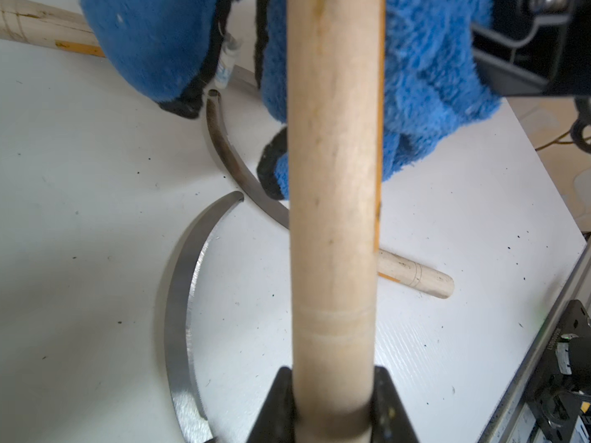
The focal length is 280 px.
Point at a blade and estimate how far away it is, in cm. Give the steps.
Location: (238, 170)
Edges: (206, 103), (275, 220)
Span in pixels = √((275 − 206)² + (220 − 103)²) = 136 px
True span ≈ 10.9 cm
Depth = focal length × true span / span in pixels = 280 × 10.9 / 136 = 22.4 cm
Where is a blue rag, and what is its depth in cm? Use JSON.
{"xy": [158, 18], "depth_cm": 11.3}
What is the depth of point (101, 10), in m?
0.110
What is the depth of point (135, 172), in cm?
19.4
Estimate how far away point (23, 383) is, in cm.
14.3
